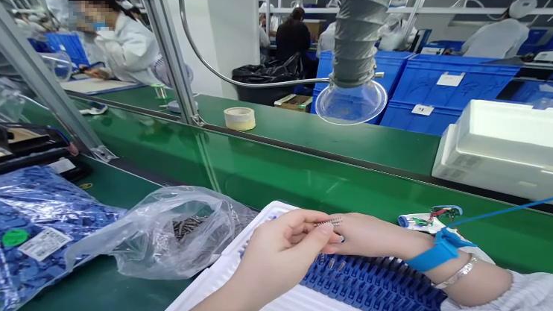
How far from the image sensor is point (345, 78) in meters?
0.56

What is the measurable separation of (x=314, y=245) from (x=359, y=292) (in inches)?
6.58

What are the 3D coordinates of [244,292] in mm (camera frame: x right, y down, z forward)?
(-24, 133, 143)

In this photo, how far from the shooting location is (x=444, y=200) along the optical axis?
2.147 ft

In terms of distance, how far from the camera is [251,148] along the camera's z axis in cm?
92.4

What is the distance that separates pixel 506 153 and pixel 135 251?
71.6 cm

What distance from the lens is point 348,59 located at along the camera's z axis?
1.666 feet

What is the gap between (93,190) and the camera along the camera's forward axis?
593mm

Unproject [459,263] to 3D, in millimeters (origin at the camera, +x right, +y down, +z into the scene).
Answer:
(166, 128, 185)

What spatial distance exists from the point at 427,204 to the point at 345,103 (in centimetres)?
45.3

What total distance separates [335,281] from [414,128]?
181.2 centimetres

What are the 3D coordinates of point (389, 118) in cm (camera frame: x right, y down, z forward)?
(80.3, -32.3, 181.8)

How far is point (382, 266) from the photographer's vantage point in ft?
0.91

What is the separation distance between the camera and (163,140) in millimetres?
1829

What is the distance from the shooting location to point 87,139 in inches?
24.13

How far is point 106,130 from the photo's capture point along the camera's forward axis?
1097mm

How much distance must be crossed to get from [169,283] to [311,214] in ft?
0.90
